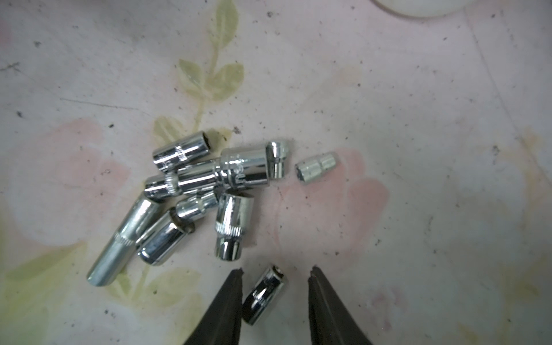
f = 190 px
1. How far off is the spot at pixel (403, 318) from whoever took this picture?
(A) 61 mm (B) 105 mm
(B)
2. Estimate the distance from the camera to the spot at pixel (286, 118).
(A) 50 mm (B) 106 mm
(B)
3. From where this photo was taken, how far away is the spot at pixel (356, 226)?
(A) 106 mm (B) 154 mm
(A)
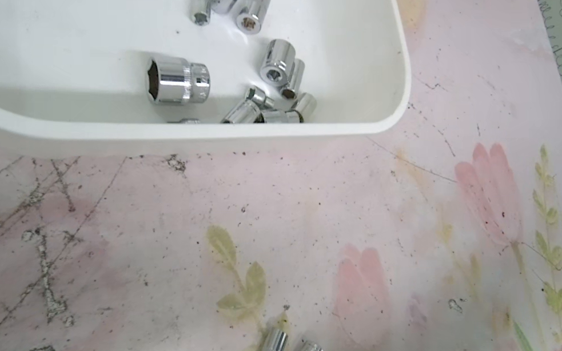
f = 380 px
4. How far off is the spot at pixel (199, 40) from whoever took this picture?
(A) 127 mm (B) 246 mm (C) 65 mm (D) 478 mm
(B)
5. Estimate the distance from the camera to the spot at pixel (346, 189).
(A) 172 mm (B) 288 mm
(B)
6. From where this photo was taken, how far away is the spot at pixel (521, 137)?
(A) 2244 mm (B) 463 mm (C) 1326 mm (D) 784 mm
(B)
